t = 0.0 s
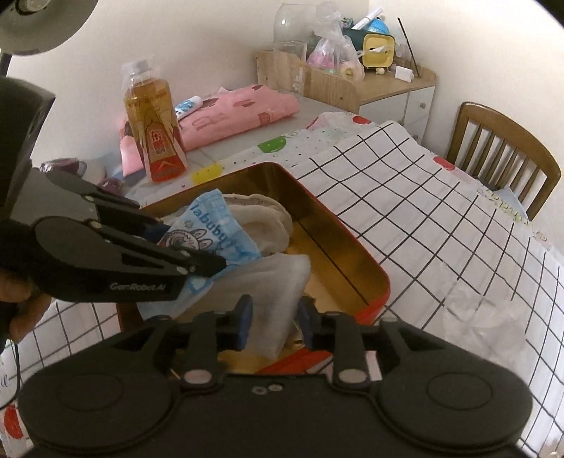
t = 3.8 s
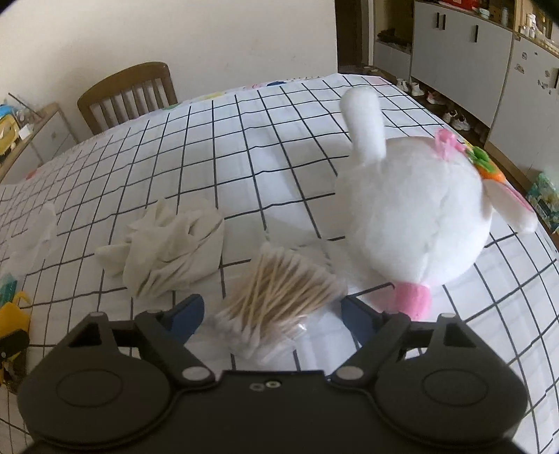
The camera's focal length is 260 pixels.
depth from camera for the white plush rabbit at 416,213 around 11.3 cm
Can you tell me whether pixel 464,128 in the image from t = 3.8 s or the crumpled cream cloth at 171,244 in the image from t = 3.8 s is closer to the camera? the crumpled cream cloth at 171,244 in the image from t = 3.8 s
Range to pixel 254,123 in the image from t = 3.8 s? around 30.8 cm
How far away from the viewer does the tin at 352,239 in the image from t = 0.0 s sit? around 19.5 cm
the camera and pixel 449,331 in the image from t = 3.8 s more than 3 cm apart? yep
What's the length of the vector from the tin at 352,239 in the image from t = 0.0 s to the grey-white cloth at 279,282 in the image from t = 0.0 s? around 7.8 cm
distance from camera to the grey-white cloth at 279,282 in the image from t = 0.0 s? around 14.7 cm
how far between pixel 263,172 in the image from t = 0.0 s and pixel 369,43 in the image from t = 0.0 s around 69.7 cm
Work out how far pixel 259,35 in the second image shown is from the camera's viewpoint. around 82.0 cm
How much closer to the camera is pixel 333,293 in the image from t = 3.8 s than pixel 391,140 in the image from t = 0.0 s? 24.1 cm
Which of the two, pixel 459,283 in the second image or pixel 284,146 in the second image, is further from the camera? pixel 284,146 in the second image
